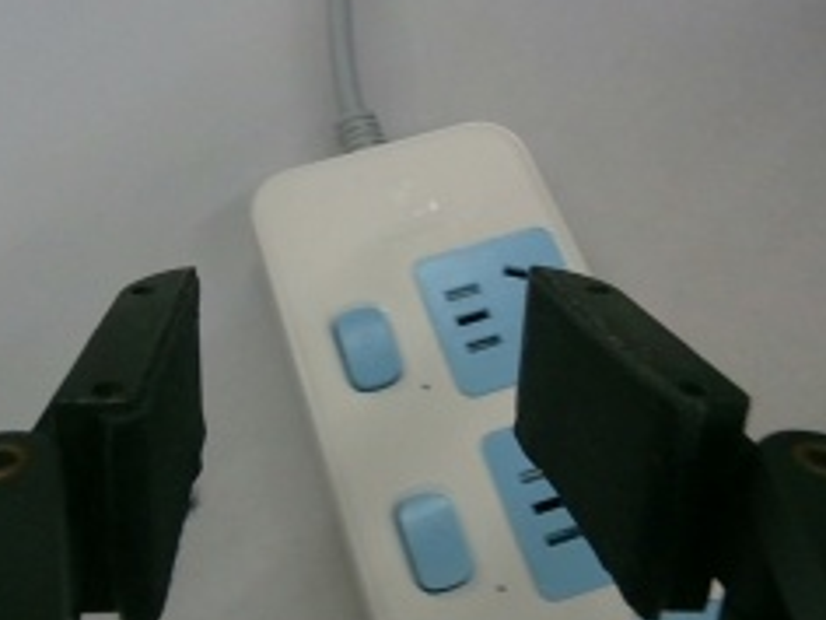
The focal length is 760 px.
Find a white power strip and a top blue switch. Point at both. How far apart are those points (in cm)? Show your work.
White power strip: at (407, 229), depth: about 18.2 cm
Top blue switch: at (358, 327), depth: about 17.0 cm
Offset in the image plane: about 2.6 cm
Depth offset = 18.2 - 17.0 = 1.2 cm
Straight-line distance = sqrt(offset in the image plane^2 + depth offset^2) = sqrt(2.6^2 + 1.2^2) = 2.9 cm
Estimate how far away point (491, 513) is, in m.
0.155
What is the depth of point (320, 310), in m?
0.174
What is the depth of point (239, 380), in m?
0.196
